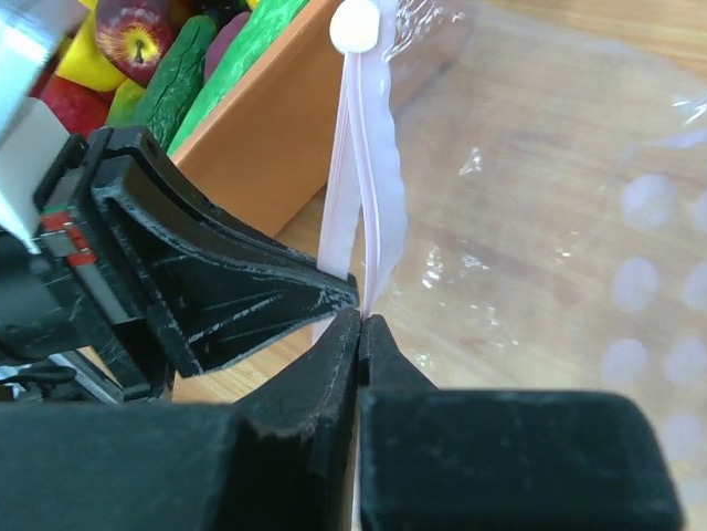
- deeper of the point at (574, 477) and the point at (529, 30): The point at (529, 30).
- the point at (322, 497) ↔ the point at (31, 398) distance: 562 millimetres.
- measured depth of the point at (31, 398): 507 millimetres.
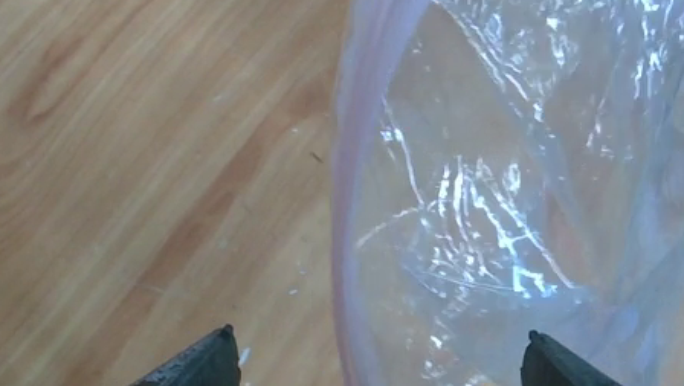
- deeper of the point at (234, 52) and the point at (69, 295): The point at (234, 52).
- the point at (616, 252) ↔ the point at (69, 295) distance: 281 millimetres.
- measured depth of the point at (333, 54): 360 millimetres.
